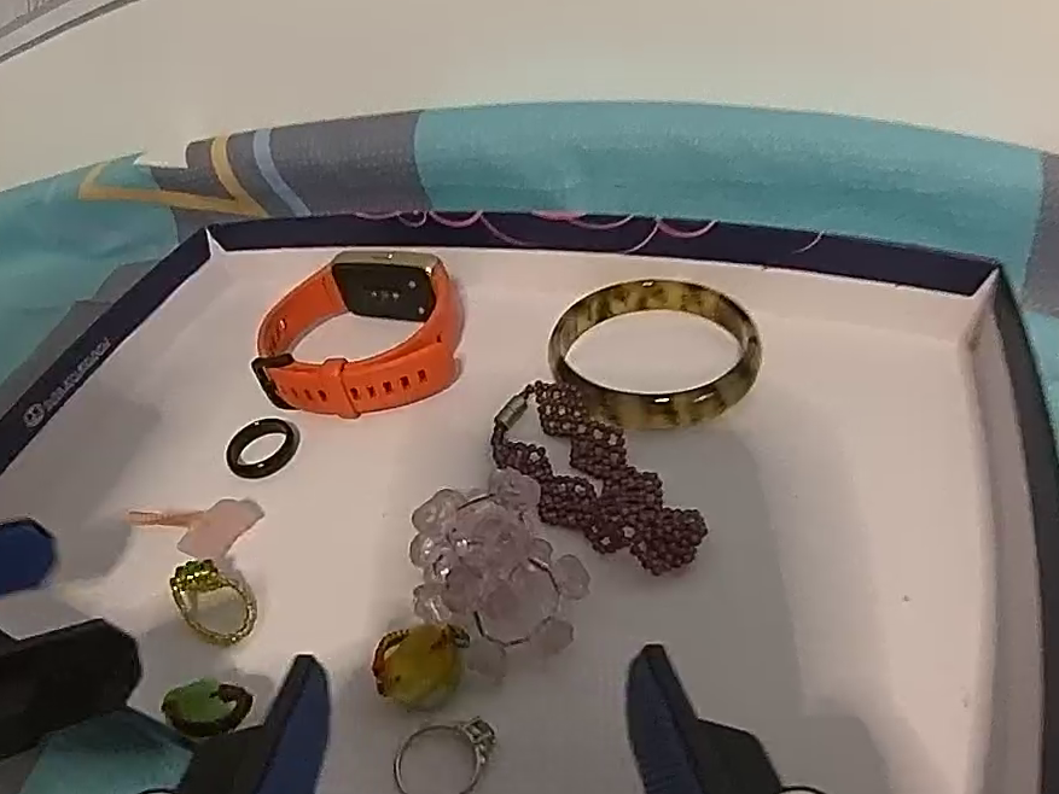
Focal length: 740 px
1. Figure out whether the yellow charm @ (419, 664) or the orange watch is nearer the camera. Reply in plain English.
It looks like the yellow charm is nearer.
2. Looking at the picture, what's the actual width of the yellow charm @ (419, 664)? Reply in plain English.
Just about 1.9cm.
